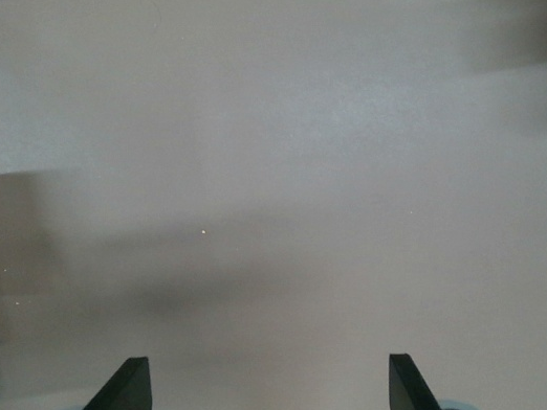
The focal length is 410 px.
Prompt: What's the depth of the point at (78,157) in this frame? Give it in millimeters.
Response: 613 millimetres

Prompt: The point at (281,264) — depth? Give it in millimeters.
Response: 614 millimetres

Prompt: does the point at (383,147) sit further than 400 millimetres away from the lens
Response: yep

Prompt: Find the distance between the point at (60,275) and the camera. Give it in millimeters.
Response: 637 millimetres

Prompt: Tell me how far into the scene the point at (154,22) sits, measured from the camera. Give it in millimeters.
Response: 583 millimetres

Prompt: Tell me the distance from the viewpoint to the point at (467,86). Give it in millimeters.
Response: 567 millimetres

